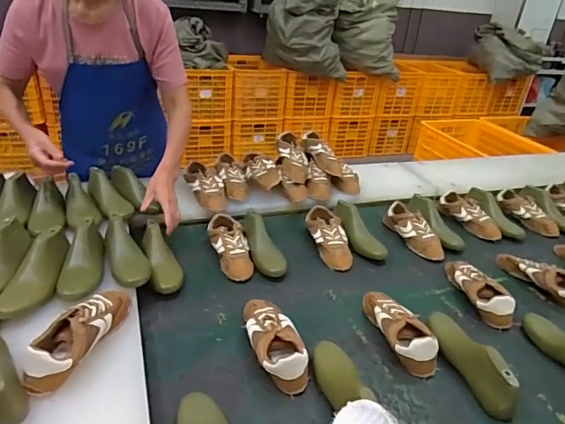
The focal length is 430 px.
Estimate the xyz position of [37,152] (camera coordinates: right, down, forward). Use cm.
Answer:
(-58.5, -14.3, 103.5)

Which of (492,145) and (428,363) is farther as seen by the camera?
(492,145)

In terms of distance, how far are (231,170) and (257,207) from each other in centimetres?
16.3

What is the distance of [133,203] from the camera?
1189mm

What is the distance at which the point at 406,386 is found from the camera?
81.1 centimetres

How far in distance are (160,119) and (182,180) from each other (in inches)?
8.67

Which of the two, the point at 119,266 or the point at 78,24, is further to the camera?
the point at 78,24

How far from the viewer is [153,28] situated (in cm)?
113.7

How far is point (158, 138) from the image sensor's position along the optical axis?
1.388 metres

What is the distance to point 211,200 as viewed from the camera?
3.996 ft

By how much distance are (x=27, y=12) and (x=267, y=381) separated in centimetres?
101.9

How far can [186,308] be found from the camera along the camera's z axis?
0.938m

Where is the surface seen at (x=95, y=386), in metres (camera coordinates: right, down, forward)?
(-0.301, 0.280, 0.699)

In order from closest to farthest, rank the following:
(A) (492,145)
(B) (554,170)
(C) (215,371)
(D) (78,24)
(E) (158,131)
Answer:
(C) (215,371) → (D) (78,24) → (E) (158,131) → (B) (554,170) → (A) (492,145)

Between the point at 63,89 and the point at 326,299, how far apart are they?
90.1cm

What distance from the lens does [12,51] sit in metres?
1.088

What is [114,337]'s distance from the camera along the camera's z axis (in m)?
0.776

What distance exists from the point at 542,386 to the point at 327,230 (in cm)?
58.4

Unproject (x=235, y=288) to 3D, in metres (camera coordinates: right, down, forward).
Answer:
(-0.110, 0.176, 1.005)

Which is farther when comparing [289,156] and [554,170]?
[554,170]

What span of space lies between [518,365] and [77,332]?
33.03 inches

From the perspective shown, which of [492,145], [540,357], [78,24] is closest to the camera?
[540,357]

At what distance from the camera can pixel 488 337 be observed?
918mm
